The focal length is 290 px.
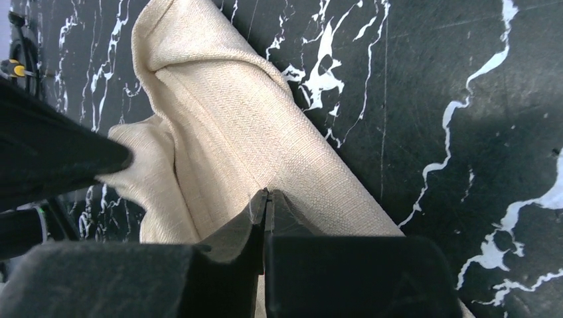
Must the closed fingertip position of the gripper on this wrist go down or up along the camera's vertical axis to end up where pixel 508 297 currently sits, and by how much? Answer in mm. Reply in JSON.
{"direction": "down", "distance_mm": 30}

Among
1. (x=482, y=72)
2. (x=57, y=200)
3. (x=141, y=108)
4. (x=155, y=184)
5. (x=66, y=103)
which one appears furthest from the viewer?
(x=57, y=200)

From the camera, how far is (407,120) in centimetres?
11.6

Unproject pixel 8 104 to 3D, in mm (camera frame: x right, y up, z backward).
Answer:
(-115, 24, -120)

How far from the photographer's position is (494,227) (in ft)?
0.330

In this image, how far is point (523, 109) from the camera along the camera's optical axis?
0.094 meters

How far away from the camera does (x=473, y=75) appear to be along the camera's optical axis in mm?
101

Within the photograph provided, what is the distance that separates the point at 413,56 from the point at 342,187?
2.39 inches

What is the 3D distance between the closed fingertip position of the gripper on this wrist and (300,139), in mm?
35

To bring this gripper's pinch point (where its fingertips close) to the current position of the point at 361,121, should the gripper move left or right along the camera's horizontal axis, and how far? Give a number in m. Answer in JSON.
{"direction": "right", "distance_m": 0.043}

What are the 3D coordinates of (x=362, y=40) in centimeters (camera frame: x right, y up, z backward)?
(3.5, 5.3, -12.4)

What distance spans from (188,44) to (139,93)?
3.98 inches

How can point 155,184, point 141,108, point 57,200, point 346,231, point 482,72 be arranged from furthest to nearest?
point 57,200 → point 141,108 → point 155,184 → point 346,231 → point 482,72

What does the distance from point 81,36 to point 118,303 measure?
373 millimetres

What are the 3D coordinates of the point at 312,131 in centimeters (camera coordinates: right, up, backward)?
(1.4, 1.4, -13.5)

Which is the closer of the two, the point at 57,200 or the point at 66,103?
the point at 66,103

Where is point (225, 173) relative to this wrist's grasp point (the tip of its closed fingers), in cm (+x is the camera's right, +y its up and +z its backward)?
(-2.6, 1.0, -2.2)

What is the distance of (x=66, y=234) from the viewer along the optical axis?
1.223 feet

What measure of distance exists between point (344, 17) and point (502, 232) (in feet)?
0.347

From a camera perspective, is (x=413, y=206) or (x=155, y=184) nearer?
(x=413, y=206)

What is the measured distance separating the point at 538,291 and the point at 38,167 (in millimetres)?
185

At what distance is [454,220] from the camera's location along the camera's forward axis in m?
0.108

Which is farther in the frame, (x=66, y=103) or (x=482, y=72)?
(x=66, y=103)

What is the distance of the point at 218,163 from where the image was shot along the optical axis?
0.173 m

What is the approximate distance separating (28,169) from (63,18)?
0.327 metres

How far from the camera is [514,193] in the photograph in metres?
0.097

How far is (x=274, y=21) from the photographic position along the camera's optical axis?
0.152m
